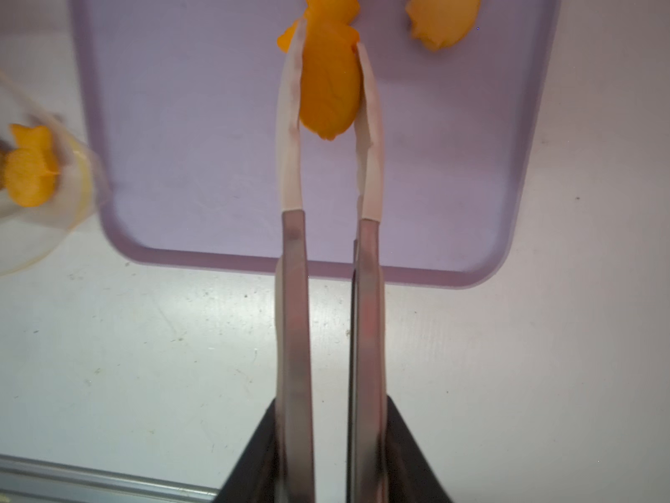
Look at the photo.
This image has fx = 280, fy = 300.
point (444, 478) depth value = 10.8 in
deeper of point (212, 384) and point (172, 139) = point (212, 384)
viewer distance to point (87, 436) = 11.3 in
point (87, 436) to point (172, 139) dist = 11.6 in
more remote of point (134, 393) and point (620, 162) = point (134, 393)
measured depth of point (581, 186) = 8.1 in
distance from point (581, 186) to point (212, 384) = 13.5 in
